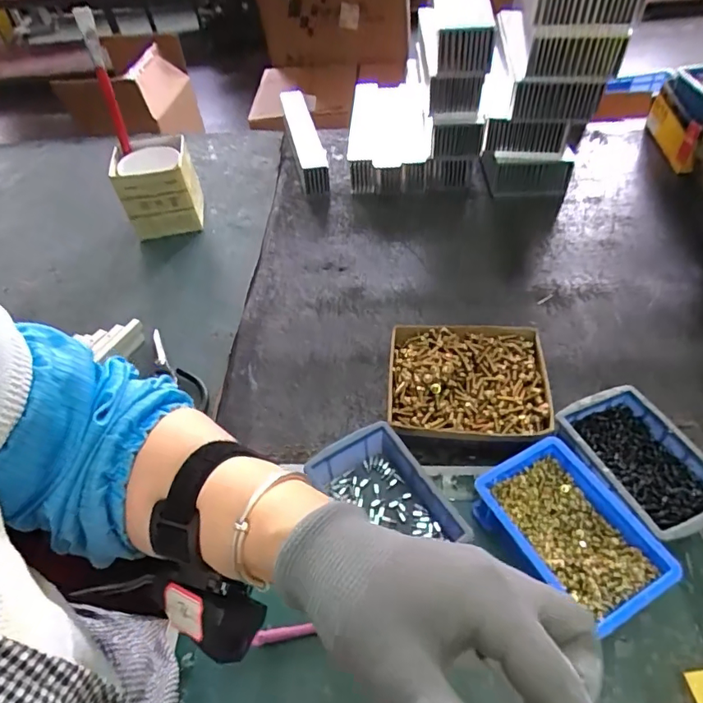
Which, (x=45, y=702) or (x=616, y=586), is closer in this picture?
(x=45, y=702)

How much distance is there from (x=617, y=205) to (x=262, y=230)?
0.59 meters

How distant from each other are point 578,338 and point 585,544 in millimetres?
277

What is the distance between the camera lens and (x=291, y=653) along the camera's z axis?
1.337 ft

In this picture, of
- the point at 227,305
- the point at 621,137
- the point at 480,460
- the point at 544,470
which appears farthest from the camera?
the point at 621,137

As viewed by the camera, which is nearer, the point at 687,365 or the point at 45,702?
the point at 45,702

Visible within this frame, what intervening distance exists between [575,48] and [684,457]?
23.76 inches

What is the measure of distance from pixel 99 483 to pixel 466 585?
203mm

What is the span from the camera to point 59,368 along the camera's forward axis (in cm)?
27.4

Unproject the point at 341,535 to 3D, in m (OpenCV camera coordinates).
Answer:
(-0.005, 0.082, 0.220)

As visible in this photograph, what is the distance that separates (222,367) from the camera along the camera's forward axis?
0.64 meters

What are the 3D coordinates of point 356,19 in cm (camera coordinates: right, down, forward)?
(1.6, -100.5, 152.4)

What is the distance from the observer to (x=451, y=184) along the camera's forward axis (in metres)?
0.92

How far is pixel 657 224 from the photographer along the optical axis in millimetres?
800

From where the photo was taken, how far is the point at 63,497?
27.8 cm

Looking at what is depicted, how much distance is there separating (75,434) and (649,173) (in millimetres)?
1045

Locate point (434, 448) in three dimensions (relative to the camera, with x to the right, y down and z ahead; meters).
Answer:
(0.089, 0.104, 0.526)

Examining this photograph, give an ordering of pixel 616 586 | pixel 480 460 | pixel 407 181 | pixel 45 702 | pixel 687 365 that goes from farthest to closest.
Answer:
pixel 407 181
pixel 687 365
pixel 480 460
pixel 616 586
pixel 45 702

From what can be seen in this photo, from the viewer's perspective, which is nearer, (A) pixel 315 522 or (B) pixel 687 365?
(A) pixel 315 522

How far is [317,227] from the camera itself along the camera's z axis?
2.667 feet

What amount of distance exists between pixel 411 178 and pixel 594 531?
0.62 metres

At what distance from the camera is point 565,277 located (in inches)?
27.78

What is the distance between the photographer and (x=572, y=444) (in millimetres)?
472
